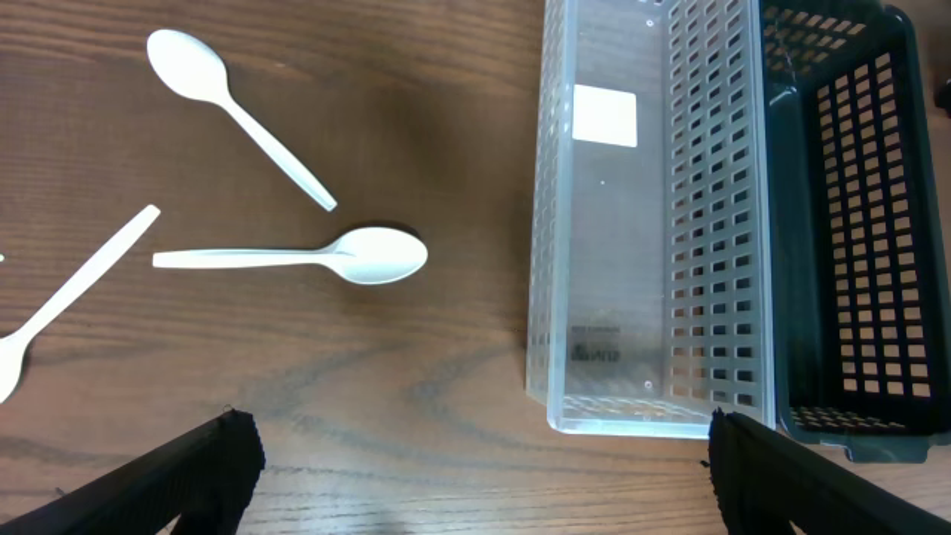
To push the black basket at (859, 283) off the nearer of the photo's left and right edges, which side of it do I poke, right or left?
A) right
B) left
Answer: B) left
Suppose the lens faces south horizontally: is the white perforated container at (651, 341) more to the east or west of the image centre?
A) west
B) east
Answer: A) west
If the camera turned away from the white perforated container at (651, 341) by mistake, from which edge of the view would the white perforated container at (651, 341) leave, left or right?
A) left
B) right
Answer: B) right
